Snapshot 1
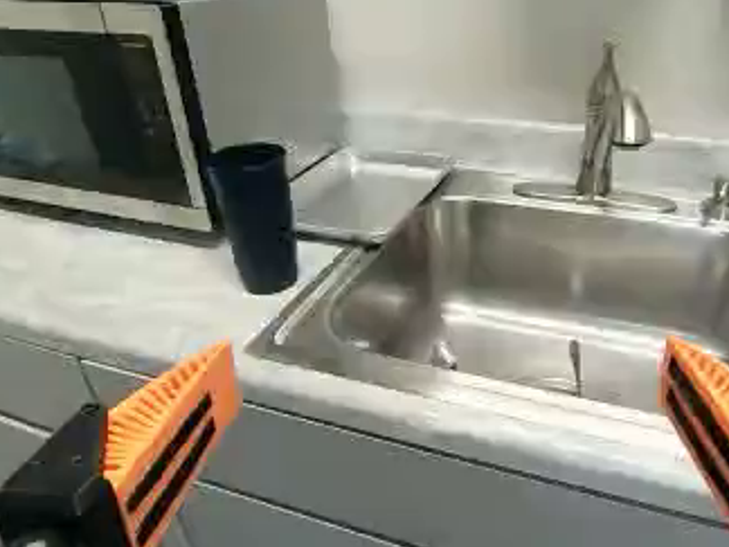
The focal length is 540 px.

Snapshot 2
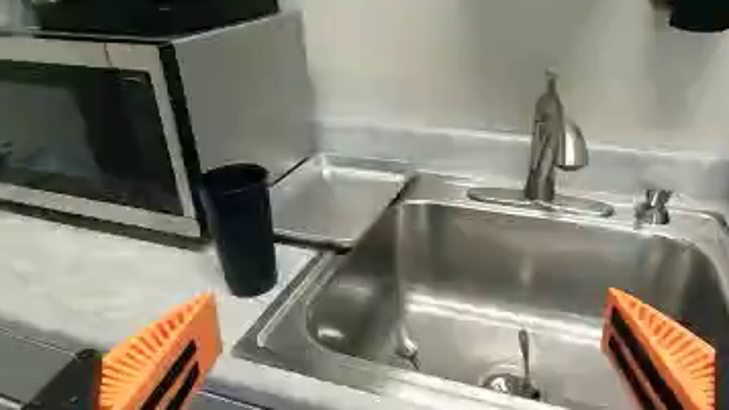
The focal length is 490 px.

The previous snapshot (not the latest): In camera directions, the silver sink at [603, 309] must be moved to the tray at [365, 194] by 38.7 cm to the left, 18.7 cm up and 1.2 cm forward.
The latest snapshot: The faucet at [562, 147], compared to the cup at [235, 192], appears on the right side in the image.
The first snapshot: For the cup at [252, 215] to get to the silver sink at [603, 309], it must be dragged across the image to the right.
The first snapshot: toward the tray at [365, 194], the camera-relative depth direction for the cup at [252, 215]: farther
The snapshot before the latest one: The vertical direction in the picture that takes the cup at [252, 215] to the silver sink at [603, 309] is down.
